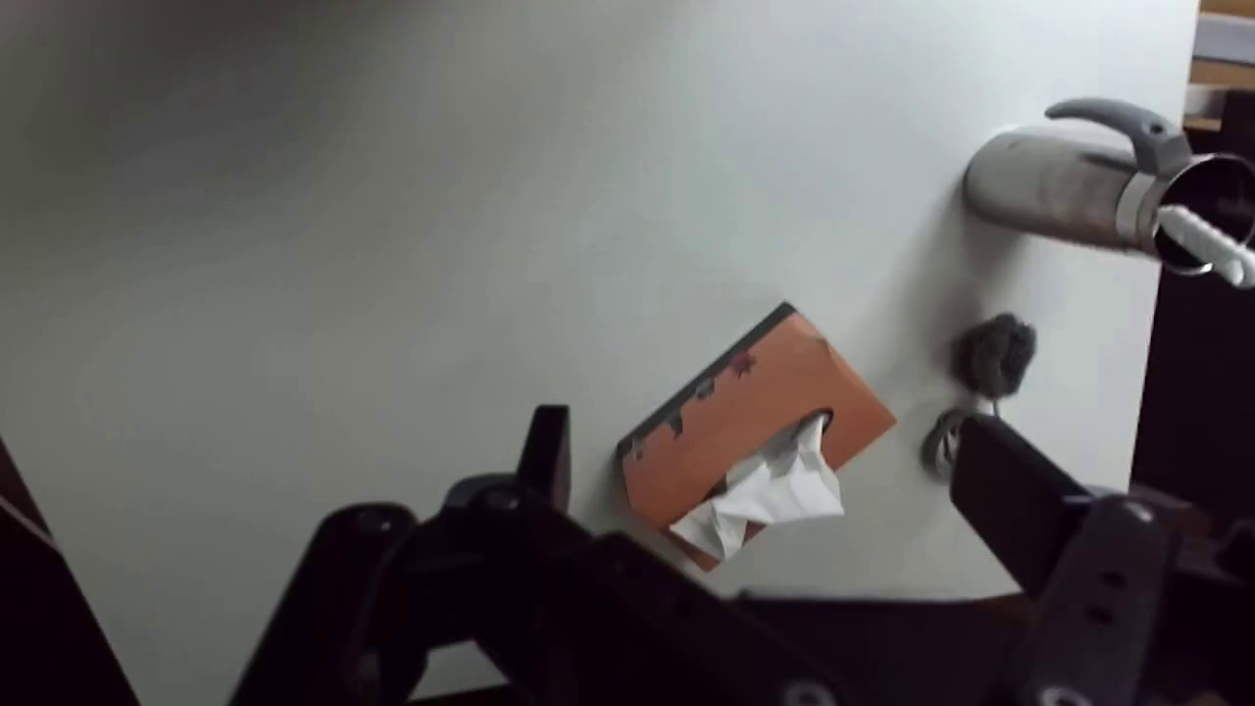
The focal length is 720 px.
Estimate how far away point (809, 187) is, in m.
0.70
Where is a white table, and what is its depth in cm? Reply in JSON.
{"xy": [392, 295], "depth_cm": 69.3}
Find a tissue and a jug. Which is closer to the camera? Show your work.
Tissue: at (784, 495), depth ~ 60.6 cm
Jug: at (1059, 186), depth ~ 53.2 cm
Comparison: 53.2 < 60.6
Closer to the camera: jug
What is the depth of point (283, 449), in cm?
73.6
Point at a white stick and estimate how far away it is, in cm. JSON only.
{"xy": [1211, 249], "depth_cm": 36.7}
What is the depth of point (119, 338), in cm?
67.5
